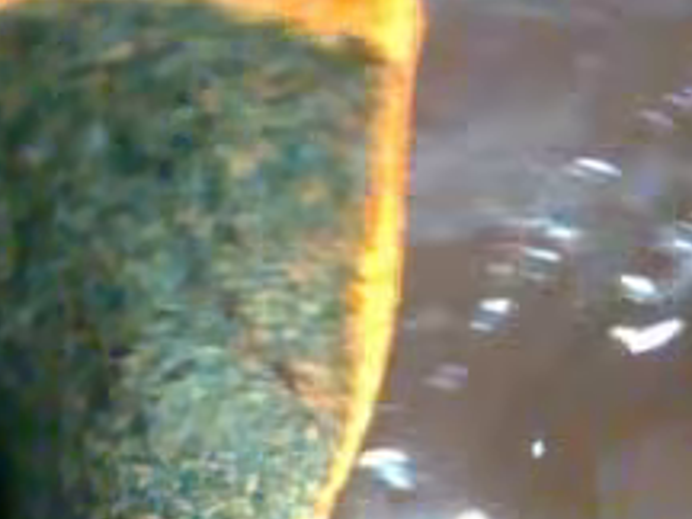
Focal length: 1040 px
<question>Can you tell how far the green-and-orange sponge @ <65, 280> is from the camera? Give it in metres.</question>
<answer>0.07 metres</answer>
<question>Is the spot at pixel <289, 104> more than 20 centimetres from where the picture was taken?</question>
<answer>no</answer>
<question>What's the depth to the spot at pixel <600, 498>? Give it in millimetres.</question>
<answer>294 millimetres</answer>
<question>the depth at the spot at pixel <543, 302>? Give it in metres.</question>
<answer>0.27 metres</answer>
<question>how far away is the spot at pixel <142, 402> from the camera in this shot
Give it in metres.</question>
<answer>0.07 metres</answer>
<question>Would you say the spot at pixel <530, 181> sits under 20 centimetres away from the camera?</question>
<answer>no</answer>
